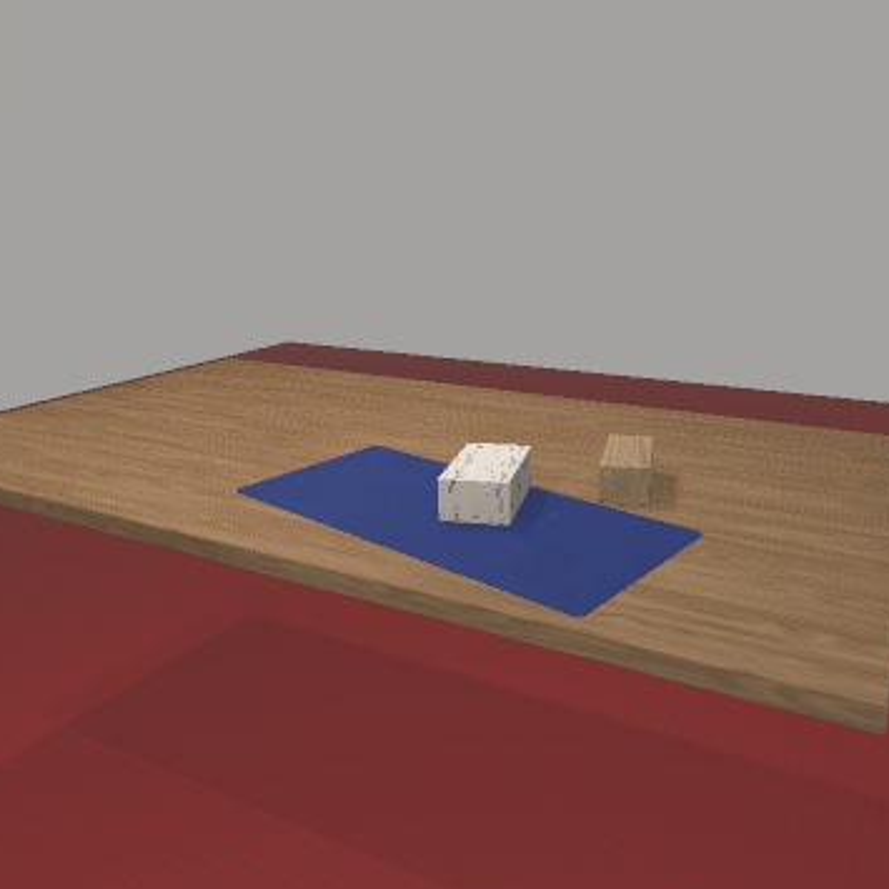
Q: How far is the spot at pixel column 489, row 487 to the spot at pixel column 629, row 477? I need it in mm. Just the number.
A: 185
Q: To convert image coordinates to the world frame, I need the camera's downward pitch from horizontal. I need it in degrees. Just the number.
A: 17
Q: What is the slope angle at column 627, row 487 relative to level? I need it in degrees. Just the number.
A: 90
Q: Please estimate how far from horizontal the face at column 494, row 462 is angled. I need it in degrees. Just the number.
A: 0
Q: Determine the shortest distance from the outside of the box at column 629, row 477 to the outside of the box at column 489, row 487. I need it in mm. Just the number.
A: 96
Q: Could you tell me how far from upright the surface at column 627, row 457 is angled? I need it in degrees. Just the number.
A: 88
